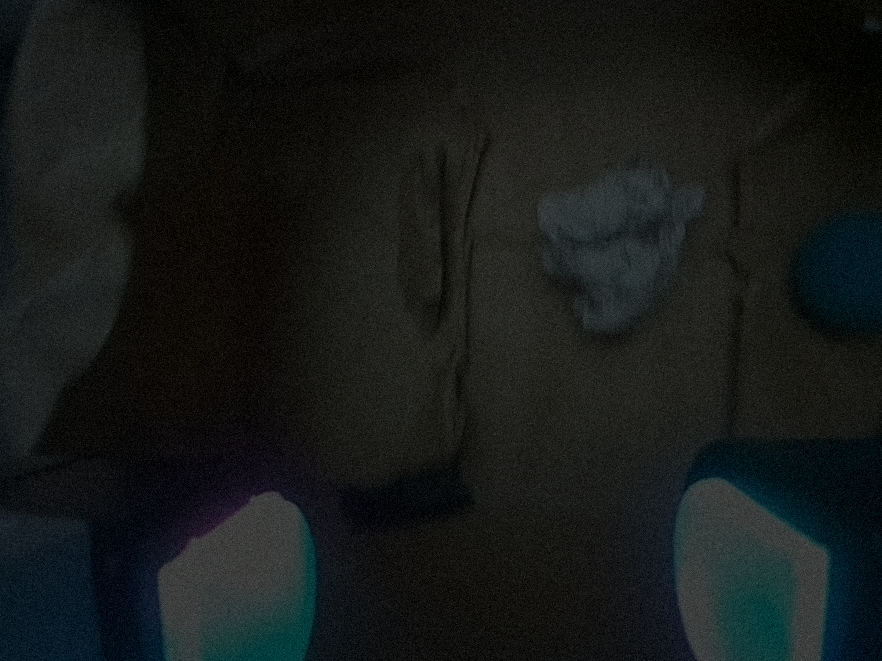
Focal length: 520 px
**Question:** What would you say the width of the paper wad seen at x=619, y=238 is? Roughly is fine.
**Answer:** 5cm wide.

